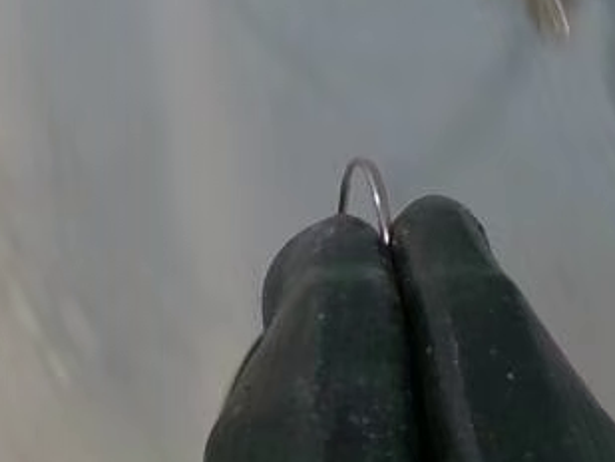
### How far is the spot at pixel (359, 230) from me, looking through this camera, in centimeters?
9.4 centimeters

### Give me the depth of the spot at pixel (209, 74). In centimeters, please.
21.0 centimeters

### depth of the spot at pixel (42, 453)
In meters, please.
0.370 meters

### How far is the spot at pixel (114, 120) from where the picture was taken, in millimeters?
244 millimeters

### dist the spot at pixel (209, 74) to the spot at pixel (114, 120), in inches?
1.9 inches

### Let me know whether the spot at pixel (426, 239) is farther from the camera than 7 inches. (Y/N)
N

